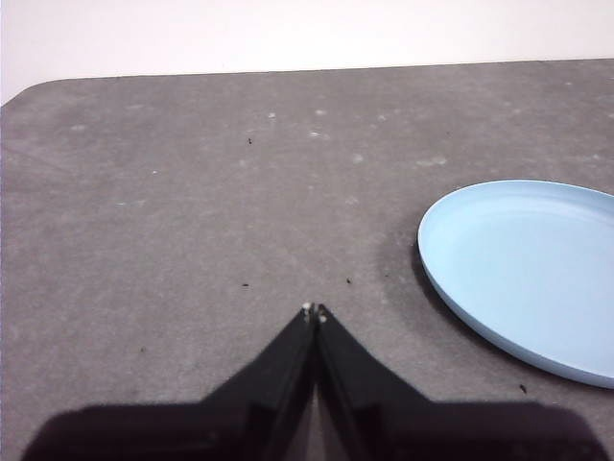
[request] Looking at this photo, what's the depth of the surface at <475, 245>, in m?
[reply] The depth is 0.328 metres.
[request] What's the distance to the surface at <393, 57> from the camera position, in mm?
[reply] About 710 millimetres from the camera.
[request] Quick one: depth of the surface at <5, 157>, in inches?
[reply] 18.3 inches, roughly.
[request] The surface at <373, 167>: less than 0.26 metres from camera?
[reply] nope
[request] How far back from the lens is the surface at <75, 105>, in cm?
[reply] It's roughly 59.2 centimetres from the lens.
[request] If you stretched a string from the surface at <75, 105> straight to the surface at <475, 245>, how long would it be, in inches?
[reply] Roughly 21.5 inches in a straight line.
